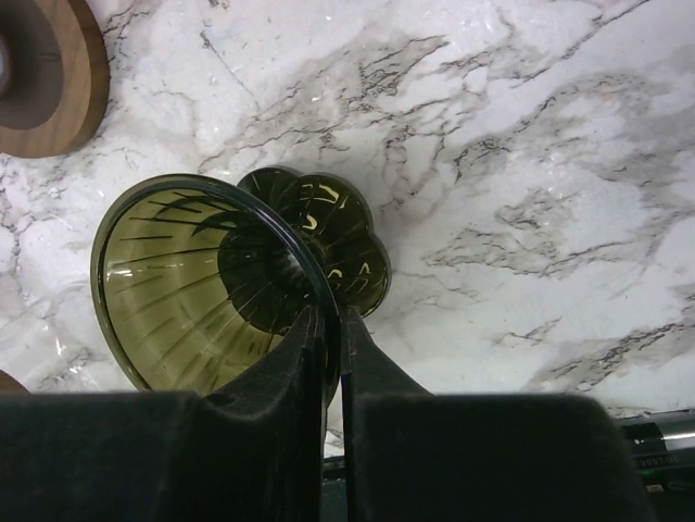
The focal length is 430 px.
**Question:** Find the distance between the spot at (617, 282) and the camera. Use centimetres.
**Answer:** 20.1 cm

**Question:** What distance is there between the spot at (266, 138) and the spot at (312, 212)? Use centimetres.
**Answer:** 5.2 cm

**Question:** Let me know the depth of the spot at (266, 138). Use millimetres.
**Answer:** 211 mm

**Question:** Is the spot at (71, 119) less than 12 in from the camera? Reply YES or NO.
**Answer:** YES

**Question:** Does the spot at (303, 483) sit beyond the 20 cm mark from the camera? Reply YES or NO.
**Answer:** NO

